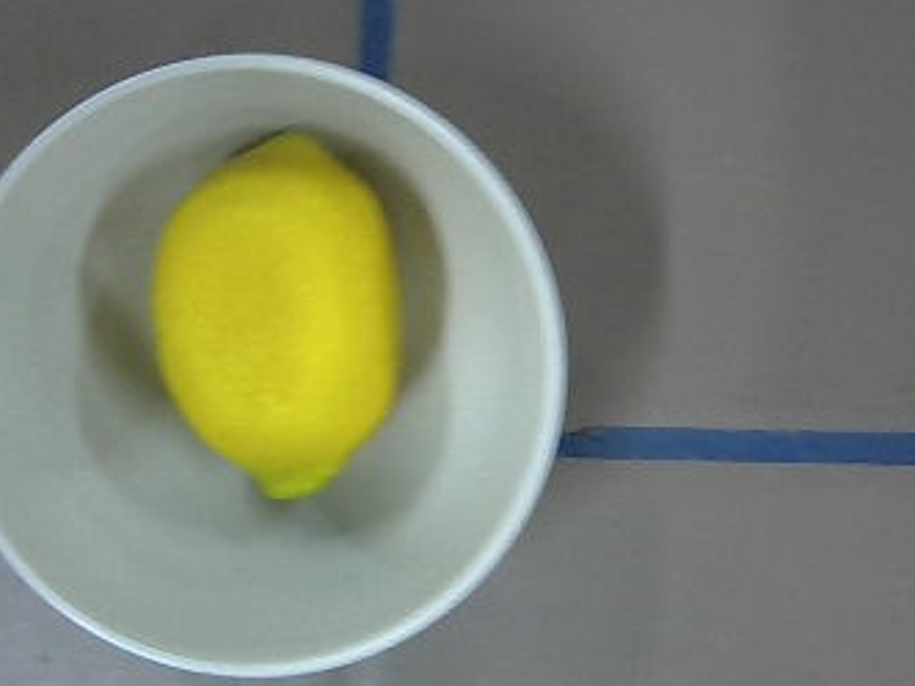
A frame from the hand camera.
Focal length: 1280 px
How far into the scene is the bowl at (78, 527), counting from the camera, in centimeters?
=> 34.2 cm
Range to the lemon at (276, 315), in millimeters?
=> 325 mm
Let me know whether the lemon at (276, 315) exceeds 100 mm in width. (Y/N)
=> N
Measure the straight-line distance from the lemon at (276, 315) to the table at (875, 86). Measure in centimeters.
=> 18.4 cm
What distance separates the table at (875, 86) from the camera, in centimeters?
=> 37.0 cm
